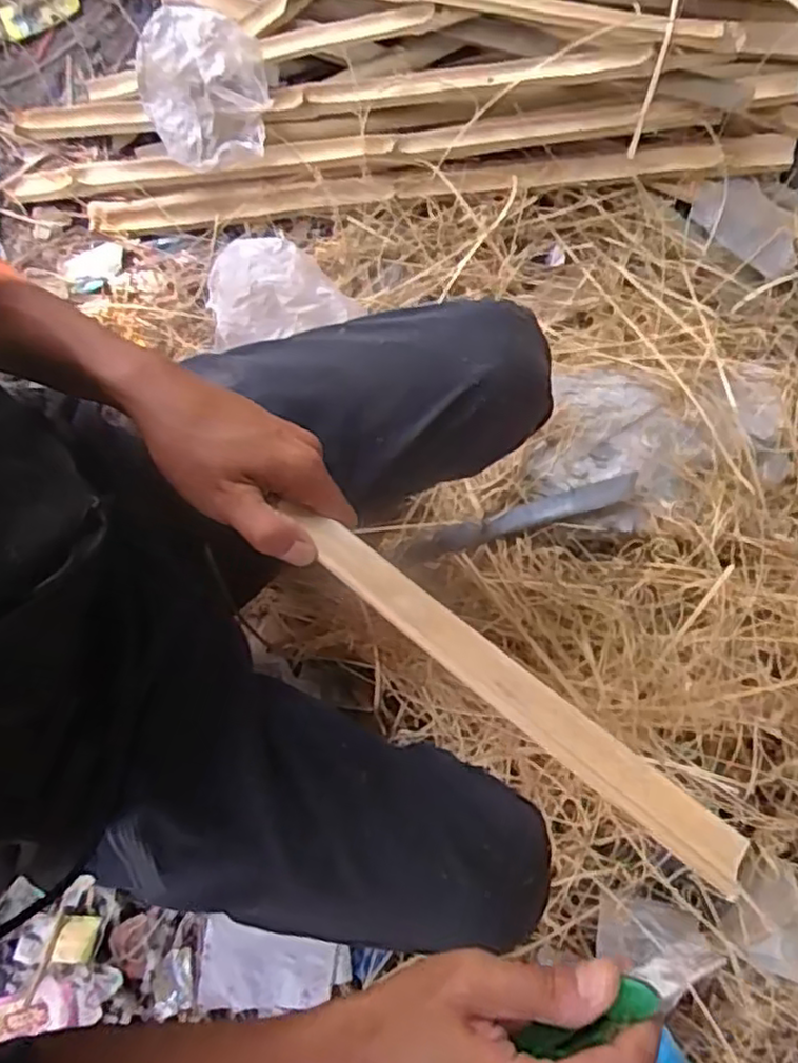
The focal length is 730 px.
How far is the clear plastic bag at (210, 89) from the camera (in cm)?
88.8
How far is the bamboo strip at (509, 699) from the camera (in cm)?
36.8
